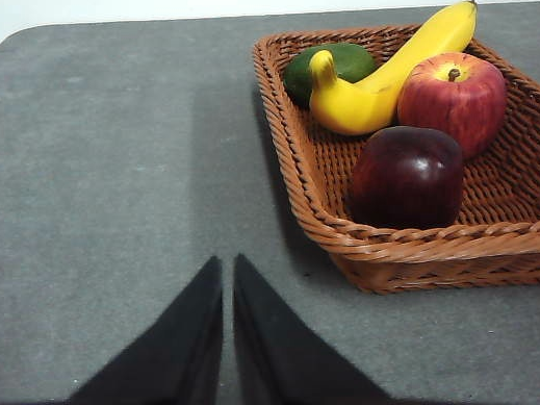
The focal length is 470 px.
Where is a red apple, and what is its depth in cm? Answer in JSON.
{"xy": [454, 99], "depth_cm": 30.9}
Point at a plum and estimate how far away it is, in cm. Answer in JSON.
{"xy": [407, 177], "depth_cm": 25.5}
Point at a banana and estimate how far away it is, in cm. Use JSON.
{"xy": [385, 77], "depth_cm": 37.0}
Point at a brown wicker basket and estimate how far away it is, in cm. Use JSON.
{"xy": [376, 254], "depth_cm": 20.8}
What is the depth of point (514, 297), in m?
0.256
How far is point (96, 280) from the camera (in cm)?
27.6
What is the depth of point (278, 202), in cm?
33.1
